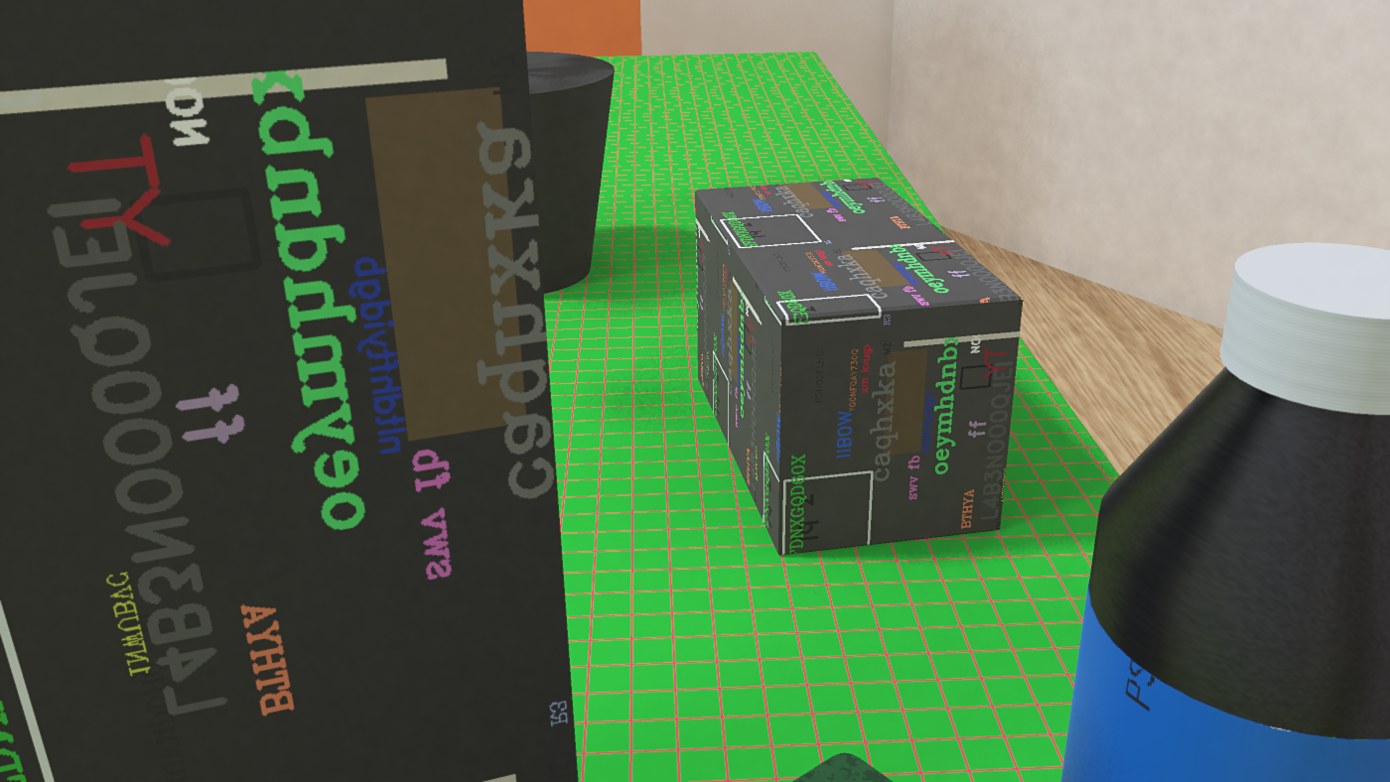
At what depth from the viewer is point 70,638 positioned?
0.174m

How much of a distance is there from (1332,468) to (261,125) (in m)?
0.143

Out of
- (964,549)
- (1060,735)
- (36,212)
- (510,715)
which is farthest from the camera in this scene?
(964,549)

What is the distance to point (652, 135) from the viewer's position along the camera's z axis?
0.809 m

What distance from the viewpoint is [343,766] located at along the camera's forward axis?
197 millimetres

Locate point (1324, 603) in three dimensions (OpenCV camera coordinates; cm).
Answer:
(8.1, 2.7, 16.2)

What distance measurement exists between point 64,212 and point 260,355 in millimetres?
29

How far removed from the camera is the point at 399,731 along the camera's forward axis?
198mm

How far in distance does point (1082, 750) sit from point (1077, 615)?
0.438 feet

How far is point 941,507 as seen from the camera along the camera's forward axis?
1.176ft

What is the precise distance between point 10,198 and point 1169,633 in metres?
0.159

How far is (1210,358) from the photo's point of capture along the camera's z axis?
2761 millimetres

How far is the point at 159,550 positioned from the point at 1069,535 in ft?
0.865

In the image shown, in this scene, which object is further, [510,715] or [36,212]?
[510,715]

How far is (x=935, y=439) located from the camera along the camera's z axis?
348mm

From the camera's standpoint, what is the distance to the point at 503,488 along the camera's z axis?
0.187m

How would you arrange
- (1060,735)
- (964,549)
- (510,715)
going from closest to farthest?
(510,715) → (1060,735) → (964,549)

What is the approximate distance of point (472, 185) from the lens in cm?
16.7

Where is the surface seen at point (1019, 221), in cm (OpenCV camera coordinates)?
(87.0, -45.4, 338.3)

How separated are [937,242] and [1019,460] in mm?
79

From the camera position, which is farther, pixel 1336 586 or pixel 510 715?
pixel 510 715

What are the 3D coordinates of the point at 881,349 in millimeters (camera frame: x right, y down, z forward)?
(49, -11, 334)
